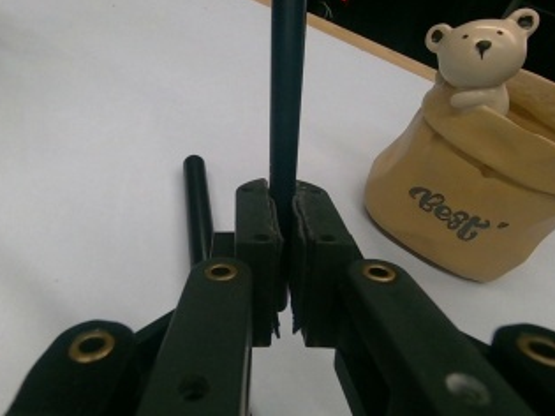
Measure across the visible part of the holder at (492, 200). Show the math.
True size ≈ 10.0 cm
Edge pixels: (383, 230), (546, 81)
Apparent size = √((546 − 383)² + (230 − 81)²) = 221 px
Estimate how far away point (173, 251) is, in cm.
16.7
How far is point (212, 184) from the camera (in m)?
0.202
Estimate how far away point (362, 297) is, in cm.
6.2
